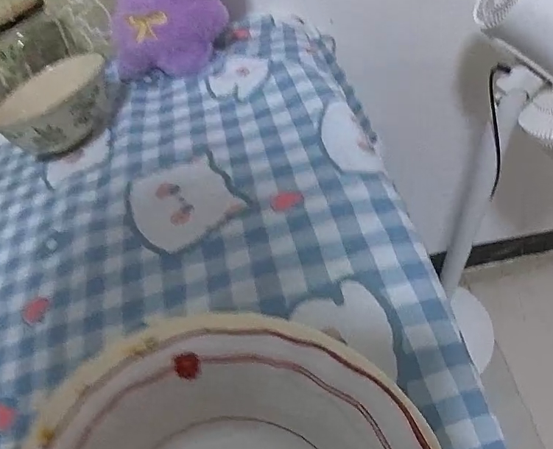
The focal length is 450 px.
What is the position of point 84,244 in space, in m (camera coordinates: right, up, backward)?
(-0.146, -0.008, -0.324)

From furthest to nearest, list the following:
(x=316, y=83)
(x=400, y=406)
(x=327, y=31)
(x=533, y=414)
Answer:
(x=533, y=414) > (x=327, y=31) > (x=316, y=83) > (x=400, y=406)

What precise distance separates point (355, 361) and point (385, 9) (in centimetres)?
57.2

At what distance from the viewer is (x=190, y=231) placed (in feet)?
1.02

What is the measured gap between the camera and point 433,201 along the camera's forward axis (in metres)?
0.90

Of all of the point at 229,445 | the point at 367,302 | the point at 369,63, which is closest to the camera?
the point at 229,445

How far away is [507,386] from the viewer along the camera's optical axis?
0.88 metres

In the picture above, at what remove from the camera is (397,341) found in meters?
0.23

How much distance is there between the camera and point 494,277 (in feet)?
3.56

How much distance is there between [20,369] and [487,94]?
77.0 centimetres

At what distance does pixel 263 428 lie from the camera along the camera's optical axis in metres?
0.18

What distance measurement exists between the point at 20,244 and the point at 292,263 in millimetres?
240

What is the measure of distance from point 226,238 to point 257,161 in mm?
81

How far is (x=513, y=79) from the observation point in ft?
1.68

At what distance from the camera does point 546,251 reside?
3.657 ft

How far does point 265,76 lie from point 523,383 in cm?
88.0

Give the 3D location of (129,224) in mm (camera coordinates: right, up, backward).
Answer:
(-109, 4, -328)

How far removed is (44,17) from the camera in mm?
449

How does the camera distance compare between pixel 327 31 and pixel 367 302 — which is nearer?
pixel 367 302

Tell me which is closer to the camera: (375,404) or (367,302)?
(375,404)

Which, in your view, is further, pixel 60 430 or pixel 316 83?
pixel 316 83

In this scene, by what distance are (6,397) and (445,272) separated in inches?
29.86

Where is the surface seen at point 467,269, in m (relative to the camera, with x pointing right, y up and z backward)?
(0.498, -0.102, -1.112)
